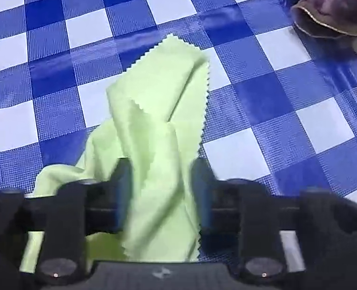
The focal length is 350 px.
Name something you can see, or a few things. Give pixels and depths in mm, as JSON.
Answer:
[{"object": "green cloth", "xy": [160, 107], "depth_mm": 172}]

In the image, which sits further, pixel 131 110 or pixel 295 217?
pixel 131 110

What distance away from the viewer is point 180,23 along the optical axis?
0.210 m

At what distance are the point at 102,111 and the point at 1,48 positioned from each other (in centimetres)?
8.8

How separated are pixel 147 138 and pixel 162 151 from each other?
0.035 ft

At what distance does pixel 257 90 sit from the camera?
0.636 feet

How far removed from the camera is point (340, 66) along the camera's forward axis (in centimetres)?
20.0

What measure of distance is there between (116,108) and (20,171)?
6.4 centimetres

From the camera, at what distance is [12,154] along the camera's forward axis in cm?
18.0

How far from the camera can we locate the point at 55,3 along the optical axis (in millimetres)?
218

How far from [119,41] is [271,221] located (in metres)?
0.158

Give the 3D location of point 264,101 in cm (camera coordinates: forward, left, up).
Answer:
(19.1, -4.8, 2.3)

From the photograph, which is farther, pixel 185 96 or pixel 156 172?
pixel 185 96

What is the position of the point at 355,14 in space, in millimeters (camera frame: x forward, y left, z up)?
(176, -105, 71)

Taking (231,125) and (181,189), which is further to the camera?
(231,125)

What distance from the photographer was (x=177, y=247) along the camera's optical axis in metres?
0.146

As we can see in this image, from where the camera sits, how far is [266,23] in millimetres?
211

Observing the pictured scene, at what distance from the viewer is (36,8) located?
217 mm
